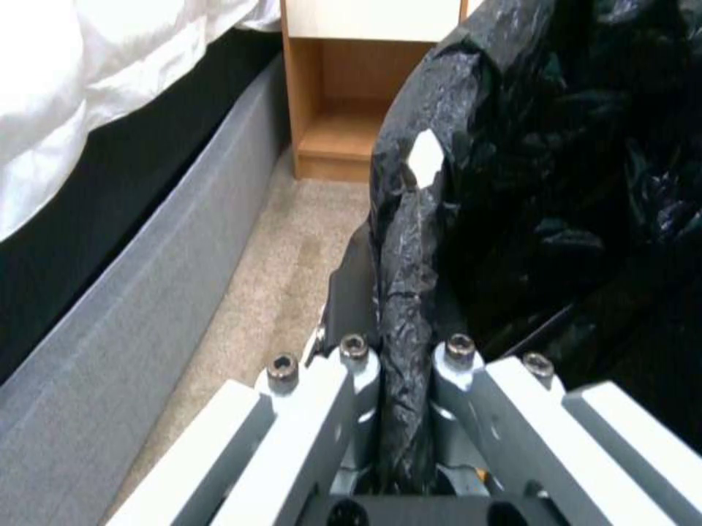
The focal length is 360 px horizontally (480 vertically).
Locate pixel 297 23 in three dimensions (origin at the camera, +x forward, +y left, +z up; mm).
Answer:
(779, 118, 396)

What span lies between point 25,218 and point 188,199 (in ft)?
0.968

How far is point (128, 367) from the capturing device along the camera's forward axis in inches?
18.42

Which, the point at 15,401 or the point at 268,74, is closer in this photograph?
the point at 15,401

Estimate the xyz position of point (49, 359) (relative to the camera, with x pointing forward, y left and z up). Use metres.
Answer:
(0.382, 0.329, -0.078)

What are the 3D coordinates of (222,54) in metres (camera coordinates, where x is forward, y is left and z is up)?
(0.717, 0.262, 0.319)

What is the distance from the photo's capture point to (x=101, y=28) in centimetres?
34.5

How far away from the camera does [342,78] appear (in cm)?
110.5

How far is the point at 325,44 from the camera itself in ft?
3.493

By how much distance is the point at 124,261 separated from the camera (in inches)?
18.90

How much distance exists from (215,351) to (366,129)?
2.008 feet

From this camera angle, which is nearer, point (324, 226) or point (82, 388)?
point (82, 388)

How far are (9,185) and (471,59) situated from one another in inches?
13.64

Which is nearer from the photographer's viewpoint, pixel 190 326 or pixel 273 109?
pixel 190 326

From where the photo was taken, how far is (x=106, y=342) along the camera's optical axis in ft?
1.417

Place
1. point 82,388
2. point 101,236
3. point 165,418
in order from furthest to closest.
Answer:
point 165,418 > point 101,236 > point 82,388

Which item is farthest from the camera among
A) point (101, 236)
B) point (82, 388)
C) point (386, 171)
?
point (101, 236)

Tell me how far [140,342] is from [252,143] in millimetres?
432

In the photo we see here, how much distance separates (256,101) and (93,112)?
491 millimetres

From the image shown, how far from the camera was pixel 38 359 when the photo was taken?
14.87 inches

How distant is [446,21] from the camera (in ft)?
2.405

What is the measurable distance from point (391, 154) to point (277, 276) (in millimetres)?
636

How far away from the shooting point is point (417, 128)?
0.126 metres
